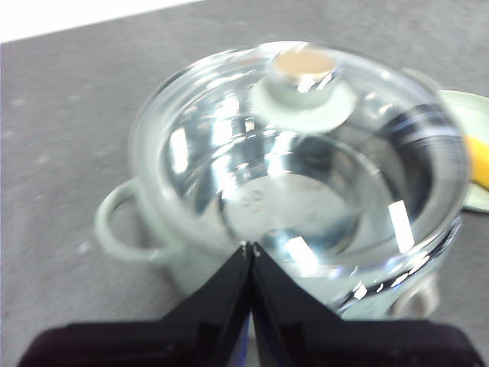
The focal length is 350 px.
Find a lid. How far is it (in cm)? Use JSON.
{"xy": [226, 175], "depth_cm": 35.5}
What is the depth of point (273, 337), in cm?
8.3
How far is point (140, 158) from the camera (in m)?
0.256
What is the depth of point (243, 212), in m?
0.344
